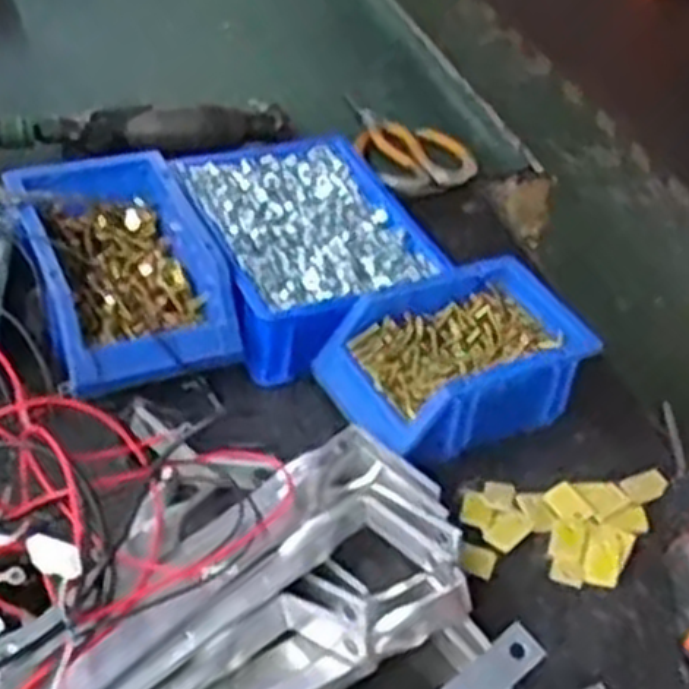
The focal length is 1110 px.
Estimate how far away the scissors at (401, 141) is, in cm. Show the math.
Opposite edges: (344, 96), (478, 173)
Physical size across the line of sight ~ 13.7 cm
Size in the image = sqrt((478 - 344)**2 + (173 - 96)**2) = 155 px
Distance = focal length * physical size / size in the image = 1110 * 13.7 / 155 = 98.1 cm
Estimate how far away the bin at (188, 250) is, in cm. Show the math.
Opposite edges: (95, 160), (162, 380)
Physical size across the line of sight ~ 15.8 cm
Size in the image = sqrt((162 - 95)**2 + (380 - 160)**2) = 230 px
Distance = focal length * physical size / size in the image = 1110 * 15.8 / 230 = 76.3 cm
